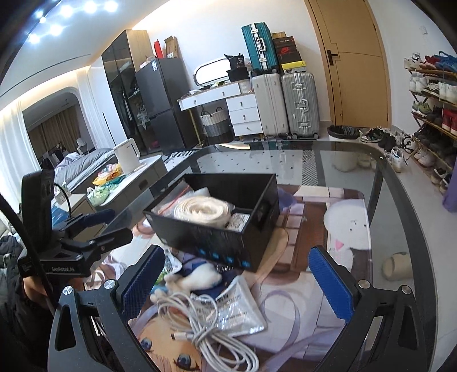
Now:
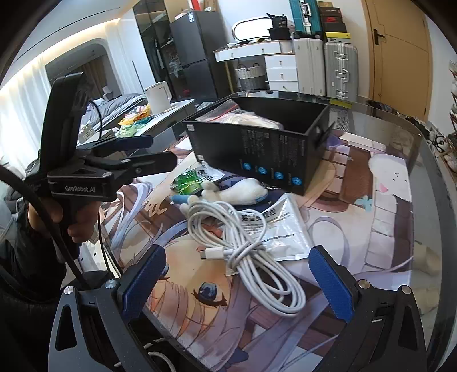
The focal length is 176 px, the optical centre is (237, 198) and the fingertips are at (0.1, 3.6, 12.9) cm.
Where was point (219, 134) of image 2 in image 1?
[173, 226]
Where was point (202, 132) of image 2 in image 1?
[159, 223]
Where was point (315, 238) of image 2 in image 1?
[266, 312]
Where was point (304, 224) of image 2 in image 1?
[255, 302]
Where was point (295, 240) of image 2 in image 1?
[248, 318]
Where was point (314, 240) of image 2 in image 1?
[266, 314]
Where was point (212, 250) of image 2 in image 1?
[178, 334]
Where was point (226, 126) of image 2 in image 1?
[176, 221]
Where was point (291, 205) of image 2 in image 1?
[241, 288]
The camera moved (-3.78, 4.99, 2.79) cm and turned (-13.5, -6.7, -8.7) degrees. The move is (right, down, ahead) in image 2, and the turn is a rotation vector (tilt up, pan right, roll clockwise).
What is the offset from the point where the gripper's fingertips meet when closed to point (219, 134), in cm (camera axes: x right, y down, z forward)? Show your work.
In image 1: (173, 226)
Lens distortion: too large to triangulate
Estimated depth ≈ 20.0 cm
Right of the camera ≈ -2.1 cm
Down from the camera ≈ -7.7 cm
Offset = (right, down, depth) - fingertips = (-2.1, -7.7, 20.0) - (0.1, 3.6, 12.9) = (-2.2, -11.3, 7.1) cm
Is that point where the fingertips would close? no
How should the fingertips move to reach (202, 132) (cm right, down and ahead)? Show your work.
In image 1: (159, 223)
Lens distortion: too large to triangulate
Estimated depth ≈ 21.4 cm
Right of the camera ≈ -4.5 cm
Down from the camera ≈ -8.6 cm
Offset = (right, down, depth) - fingertips = (-4.5, -8.6, 21.4) - (0.1, 3.6, 12.9) = (-4.6, -12.2, 8.5) cm
Is that point where the fingertips would close? no
